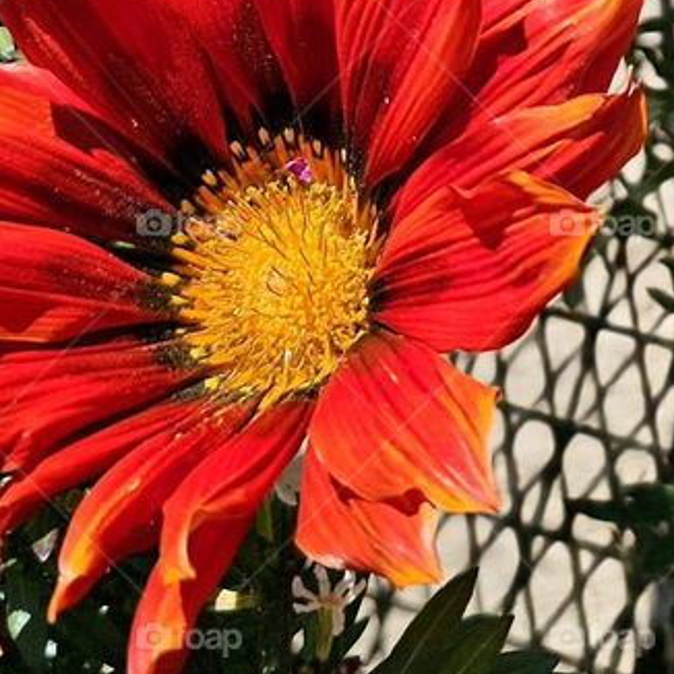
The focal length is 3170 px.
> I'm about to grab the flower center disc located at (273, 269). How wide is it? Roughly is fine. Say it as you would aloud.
two centimetres
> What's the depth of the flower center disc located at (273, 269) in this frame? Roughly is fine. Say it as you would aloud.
thirty centimetres
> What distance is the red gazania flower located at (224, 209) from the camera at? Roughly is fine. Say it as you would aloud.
thirty centimetres
